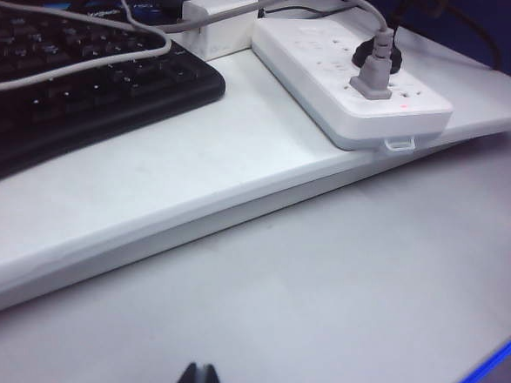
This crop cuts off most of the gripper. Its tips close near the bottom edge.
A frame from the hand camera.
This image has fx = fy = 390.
To center the small grey plug at [373, 80] on the tool axis, the gripper moves 0.096 m to the right and 0.027 m up.
To be in line with the socket at [346, 83], the fingertips should slide 0.081 m to the right.
The gap from the gripper tips to the white charger at [214, 26] is around 0.318 m.
The along-axis distance from the fingertips to the socket at [346, 83] works out to 0.222 m.
Measured along the approach axis, the fingertips are short of the small grey plug at [373, 80] by 0.207 m.
